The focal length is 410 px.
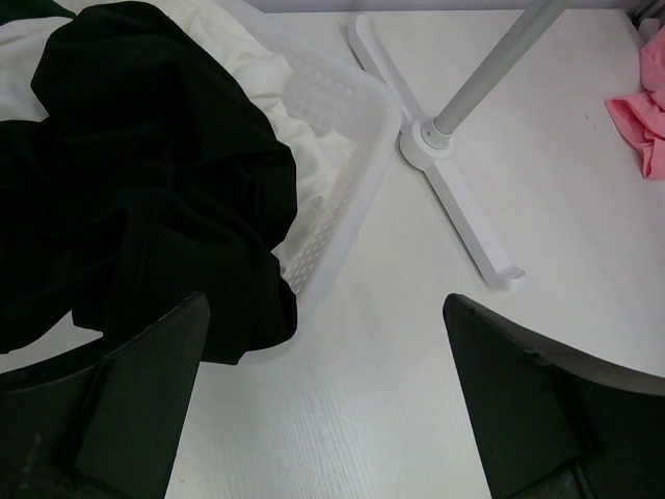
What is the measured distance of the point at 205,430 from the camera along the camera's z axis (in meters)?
0.317

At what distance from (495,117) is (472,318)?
47.9cm

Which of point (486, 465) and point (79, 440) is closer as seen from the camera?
point (79, 440)

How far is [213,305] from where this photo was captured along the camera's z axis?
209mm

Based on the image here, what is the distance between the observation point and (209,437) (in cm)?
31.6

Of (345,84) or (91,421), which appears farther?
(345,84)

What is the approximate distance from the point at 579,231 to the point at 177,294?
484 mm

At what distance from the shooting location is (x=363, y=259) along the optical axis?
0.406 metres

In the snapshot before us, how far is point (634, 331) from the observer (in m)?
0.463

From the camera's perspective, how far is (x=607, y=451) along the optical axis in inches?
2.50

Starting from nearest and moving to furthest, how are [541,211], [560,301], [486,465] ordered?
[486,465] < [560,301] < [541,211]

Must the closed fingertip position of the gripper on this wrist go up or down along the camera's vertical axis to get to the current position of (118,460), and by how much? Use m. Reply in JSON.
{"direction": "down", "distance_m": 0.025}

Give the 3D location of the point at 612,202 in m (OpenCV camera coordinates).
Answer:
(0.367, -0.067, 0.529)

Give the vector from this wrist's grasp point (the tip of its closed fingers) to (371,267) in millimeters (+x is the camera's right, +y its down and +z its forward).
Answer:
(39, -5, 256)

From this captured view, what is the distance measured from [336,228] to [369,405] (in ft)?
0.545

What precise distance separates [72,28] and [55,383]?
245 mm

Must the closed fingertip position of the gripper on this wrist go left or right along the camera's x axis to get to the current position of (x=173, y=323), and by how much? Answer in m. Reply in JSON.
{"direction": "left", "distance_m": 0.044}

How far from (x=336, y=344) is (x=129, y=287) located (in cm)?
21.6

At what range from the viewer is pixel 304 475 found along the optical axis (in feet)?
1.062

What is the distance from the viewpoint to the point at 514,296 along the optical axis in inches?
17.20

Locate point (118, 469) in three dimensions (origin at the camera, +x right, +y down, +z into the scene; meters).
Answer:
(-0.046, 0.046, 0.086)

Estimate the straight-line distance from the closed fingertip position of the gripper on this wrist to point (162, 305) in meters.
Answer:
0.095

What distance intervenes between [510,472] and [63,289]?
19.8cm

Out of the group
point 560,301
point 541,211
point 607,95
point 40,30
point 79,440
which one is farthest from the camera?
point 607,95

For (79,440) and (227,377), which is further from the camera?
(227,377)

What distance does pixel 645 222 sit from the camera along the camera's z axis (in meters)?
0.532

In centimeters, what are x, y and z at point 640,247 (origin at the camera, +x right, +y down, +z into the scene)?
(39.3, -0.7, 51.3)
